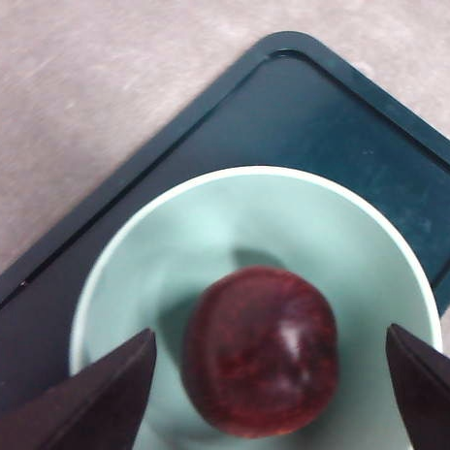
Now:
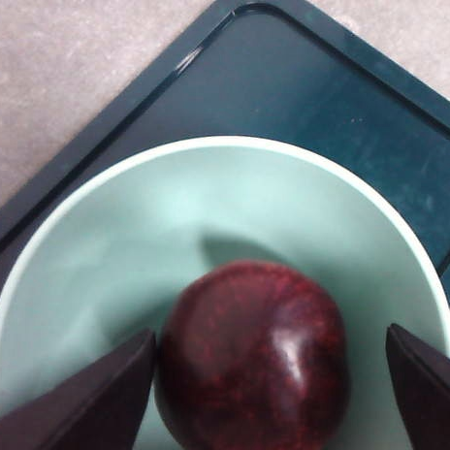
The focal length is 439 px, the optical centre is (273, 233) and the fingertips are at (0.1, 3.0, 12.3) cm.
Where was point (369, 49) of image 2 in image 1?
[381, 92]
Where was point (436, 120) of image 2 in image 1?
[436, 155]
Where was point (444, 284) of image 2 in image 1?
[438, 295]
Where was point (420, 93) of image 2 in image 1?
[423, 131]
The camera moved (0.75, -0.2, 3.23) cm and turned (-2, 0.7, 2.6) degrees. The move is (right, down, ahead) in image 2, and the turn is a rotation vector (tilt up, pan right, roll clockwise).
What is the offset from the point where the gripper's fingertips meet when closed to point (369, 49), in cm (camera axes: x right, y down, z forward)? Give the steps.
Match in image 1: (381, 92)
Lens distortion: small
Without the rotation = (381, 92) rotated by (2, -0.7, -2.6) degrees = (370, 71)
Shift in y = 71 − 49 = 22 px
Pixels from centre = 71 − 233 = -162 px
Depth = (focal length × move down − pixels from centre × move ahead) / shift = (439 × (-0.2) − (-162) × 3.23) / 22 = (-87.8 − (-523.26)) / 22 = 435.46 / 22 = 19.8 cm
Right of the camera = (x − centre x) × depth / focal length = (369 − 273) × 19.8 / 439 = 4.3 cm
Down from the camera = (y − centre y) × depth / focal length = (49 − 233) × 19.8 / 439 = -8.3 cm
From the fingertips = (right, down, depth) − fingertips = (4.3, -8.3, 19.8) − (0.1, 3.0, 12.3) = (4.2, -11.3, 7.5) cm
Would closing now pinch that exact spot? no
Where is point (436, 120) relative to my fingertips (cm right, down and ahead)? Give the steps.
Match in image 1: (436, 155)
Lens distortion: small
Without the rotation = (436, 155) rotated by (2, -0.7, -2.6) degrees = (427, 132)
Shift in y = 132 − 120 = 12 px
Pixels from centre = 132 − 233 = -101 px
Depth = (focal length × move down − pixels from centre × move ahead) / shift = (439 × (-0.2) − (-101) × 3.23) / 12 = (-87.8 − (-326.23)) / 12 = 238.43 / 12 = 19.9 cm
Right of the camera = (x − centre x) × depth / focal length = (436 − 273) × 19.9 / 439 = 7.4 cm
Down from the camera = (y − centre y) × depth / focal length = (120 − 233) × 19.9 / 439 = -5.1 cm
From the fingertips = (right, down, depth) − fingertips = (7.4, -5.1, 19.9) − (0.1, 3.0, 12.3) = (7.3, -8.1, 7.6) cm
Would closing now pinch that exact spot? no
